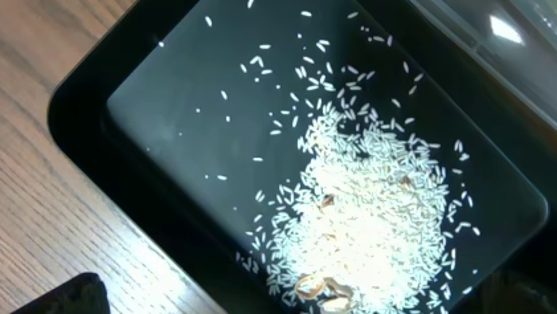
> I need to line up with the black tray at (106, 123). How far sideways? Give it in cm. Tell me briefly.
Estimate: 11.8 centimeters to the left.
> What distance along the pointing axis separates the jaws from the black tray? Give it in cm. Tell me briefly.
It's 17.8 centimeters.
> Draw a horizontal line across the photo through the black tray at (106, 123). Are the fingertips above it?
No.
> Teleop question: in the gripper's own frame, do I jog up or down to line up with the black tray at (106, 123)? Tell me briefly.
It's down.
